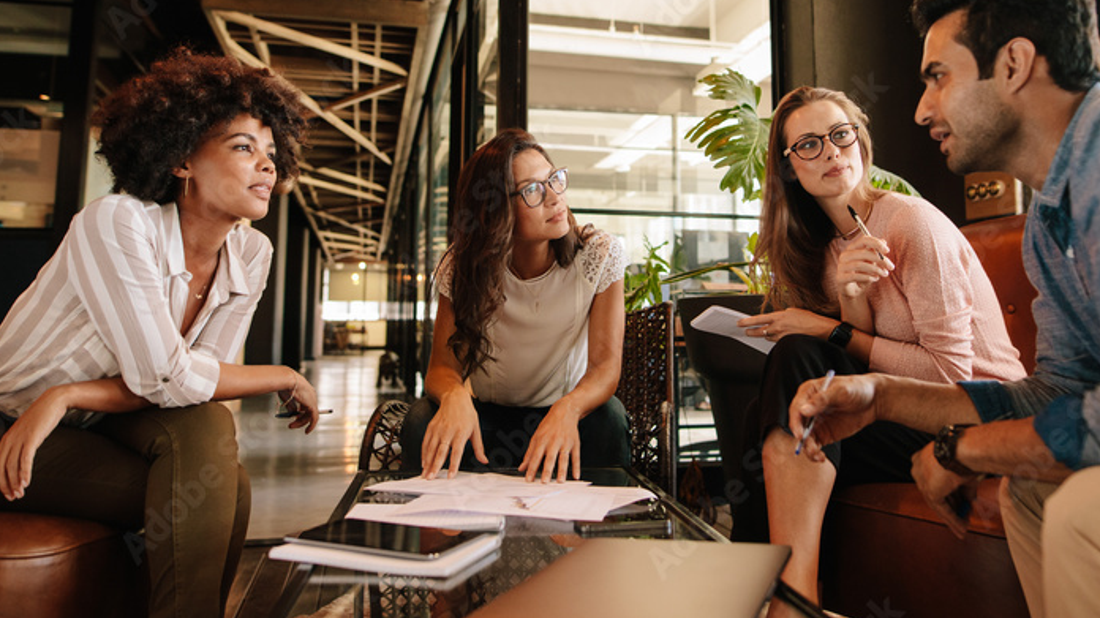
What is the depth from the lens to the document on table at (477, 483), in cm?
148.6
